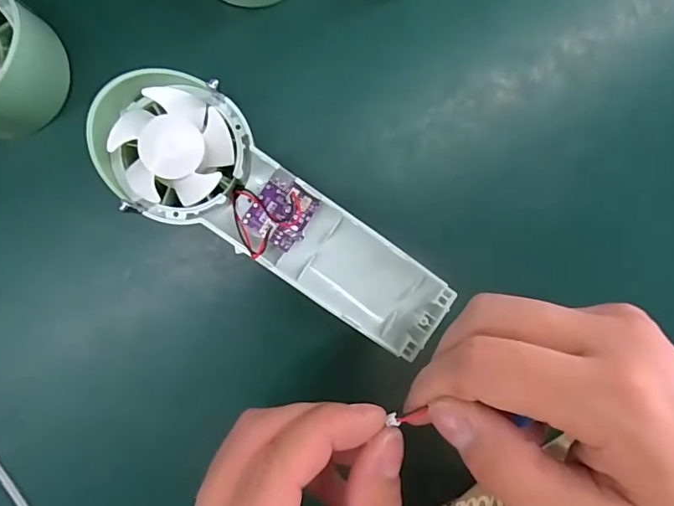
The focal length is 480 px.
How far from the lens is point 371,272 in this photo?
237 millimetres

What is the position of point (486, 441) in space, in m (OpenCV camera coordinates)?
(0.048, 0.060, 0.154)

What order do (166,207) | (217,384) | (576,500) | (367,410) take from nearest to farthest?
(576,500) → (367,410) → (166,207) → (217,384)

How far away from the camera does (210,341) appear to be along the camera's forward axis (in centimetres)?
37.9

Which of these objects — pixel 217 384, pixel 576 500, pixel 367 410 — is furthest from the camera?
pixel 217 384

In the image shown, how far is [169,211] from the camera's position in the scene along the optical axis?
0.717ft

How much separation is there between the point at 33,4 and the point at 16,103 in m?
0.07

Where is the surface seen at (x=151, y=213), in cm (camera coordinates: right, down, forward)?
(-8.2, -1.8, 21.7)

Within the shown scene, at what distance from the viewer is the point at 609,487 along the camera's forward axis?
0.15 meters

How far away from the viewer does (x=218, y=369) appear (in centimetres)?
37.8

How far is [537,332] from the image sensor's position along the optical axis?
15.9 centimetres

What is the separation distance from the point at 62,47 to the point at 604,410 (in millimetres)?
269

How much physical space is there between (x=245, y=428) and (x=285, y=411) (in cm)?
1.5

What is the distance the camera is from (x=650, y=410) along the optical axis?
0.13 m

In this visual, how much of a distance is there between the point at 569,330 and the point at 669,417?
0.116 feet

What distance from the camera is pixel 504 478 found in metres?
0.15

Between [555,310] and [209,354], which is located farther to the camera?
[209,354]

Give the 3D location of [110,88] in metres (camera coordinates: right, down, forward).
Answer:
(-0.088, -0.064, 0.191)

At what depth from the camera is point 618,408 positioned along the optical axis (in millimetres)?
133

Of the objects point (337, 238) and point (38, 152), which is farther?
point (38, 152)

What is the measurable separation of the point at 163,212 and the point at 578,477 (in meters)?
0.19

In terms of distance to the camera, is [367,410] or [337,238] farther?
[337,238]

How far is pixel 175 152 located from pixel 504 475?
17.0cm
